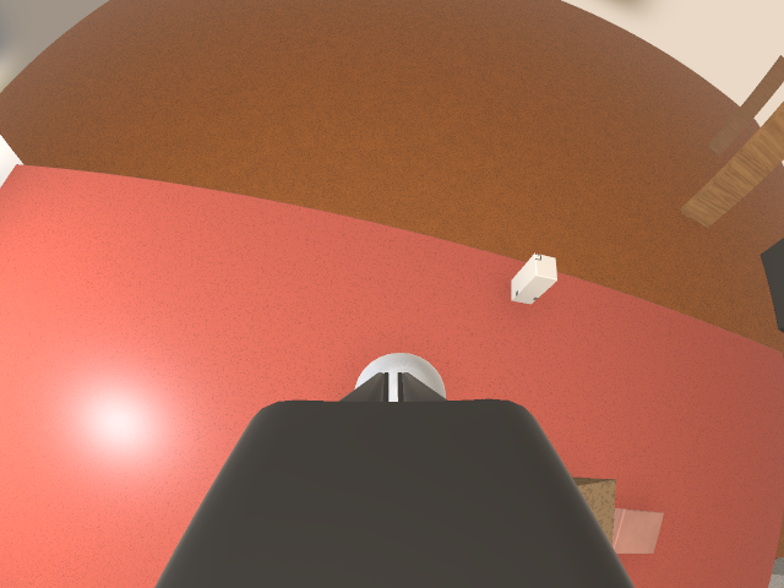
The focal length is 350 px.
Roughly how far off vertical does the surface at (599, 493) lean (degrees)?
90
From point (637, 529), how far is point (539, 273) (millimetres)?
267
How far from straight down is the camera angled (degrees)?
24
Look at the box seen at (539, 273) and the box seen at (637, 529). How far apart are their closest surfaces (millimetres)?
222
